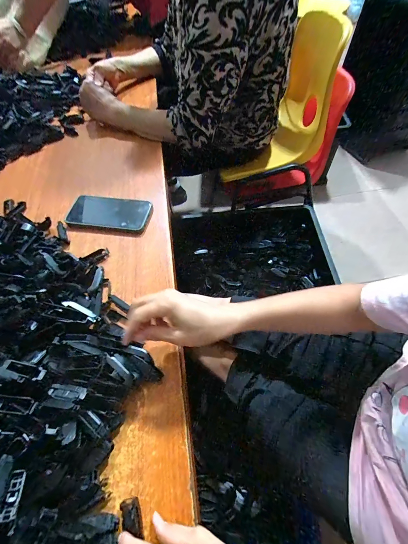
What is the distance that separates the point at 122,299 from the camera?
39.9 cm

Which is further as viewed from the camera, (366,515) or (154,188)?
(154,188)

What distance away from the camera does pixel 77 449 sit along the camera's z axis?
10.89 inches

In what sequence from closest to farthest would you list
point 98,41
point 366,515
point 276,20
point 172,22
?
point 366,515, point 276,20, point 172,22, point 98,41

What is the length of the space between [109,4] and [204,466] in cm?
194.9

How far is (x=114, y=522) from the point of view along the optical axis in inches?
10.05

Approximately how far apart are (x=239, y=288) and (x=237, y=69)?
22.58 inches

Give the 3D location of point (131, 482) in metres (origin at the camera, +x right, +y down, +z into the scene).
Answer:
(-0.081, 0.236, 0.280)

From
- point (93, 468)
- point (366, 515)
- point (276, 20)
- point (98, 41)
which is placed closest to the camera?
point (93, 468)

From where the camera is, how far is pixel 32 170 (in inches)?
23.44

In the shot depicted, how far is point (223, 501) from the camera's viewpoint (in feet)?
1.772

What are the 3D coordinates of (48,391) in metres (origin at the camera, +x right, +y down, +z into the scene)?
(-0.184, 0.142, 0.296)

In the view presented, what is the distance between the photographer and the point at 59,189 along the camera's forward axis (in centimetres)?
55.7

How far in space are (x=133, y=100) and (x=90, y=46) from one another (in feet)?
1.631

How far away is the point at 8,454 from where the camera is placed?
0.850 ft

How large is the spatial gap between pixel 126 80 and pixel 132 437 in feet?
2.963

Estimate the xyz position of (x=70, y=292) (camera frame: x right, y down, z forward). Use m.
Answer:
(-0.203, 0.031, 0.380)

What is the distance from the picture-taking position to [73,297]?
14.91 inches

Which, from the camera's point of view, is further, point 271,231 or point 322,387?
point 271,231

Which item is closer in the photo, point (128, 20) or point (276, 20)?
point (276, 20)

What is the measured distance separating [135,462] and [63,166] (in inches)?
24.12

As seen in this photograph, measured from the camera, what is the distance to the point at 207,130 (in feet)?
1.942

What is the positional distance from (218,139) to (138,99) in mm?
284
